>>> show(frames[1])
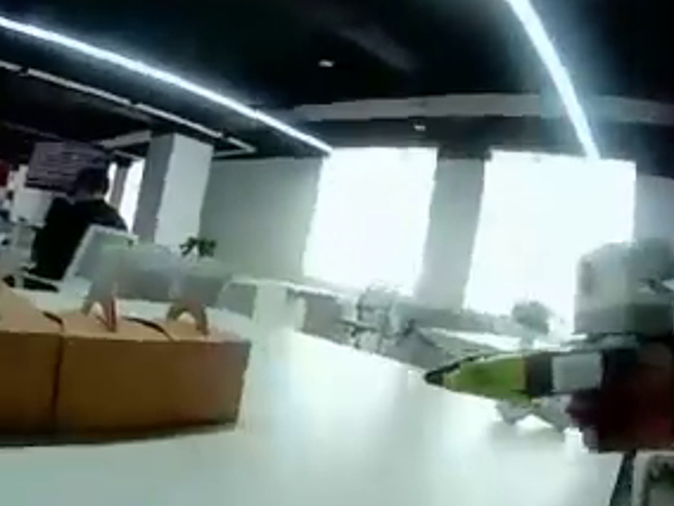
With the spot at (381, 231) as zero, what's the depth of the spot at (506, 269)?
-81 cm.
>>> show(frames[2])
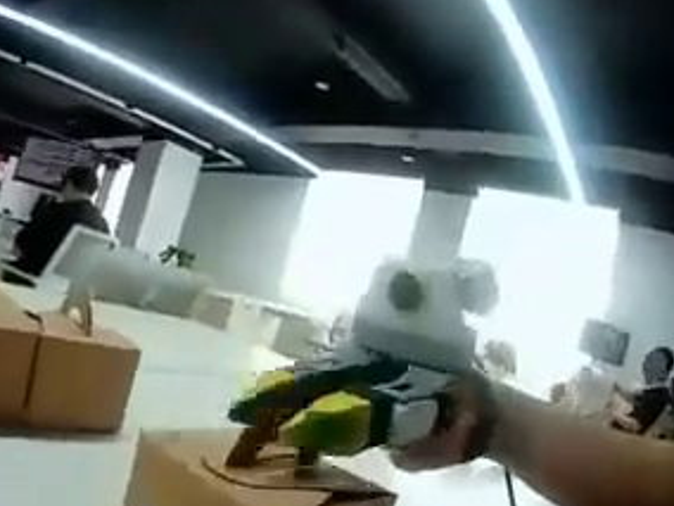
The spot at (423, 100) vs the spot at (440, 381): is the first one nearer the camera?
No.
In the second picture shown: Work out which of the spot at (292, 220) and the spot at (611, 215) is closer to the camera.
The spot at (611, 215).
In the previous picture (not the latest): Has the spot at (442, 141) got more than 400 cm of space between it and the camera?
Yes.
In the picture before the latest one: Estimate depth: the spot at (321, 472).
40 cm.
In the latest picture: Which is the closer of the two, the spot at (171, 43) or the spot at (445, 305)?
The spot at (445, 305).
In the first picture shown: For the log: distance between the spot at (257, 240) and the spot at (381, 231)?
143 cm.
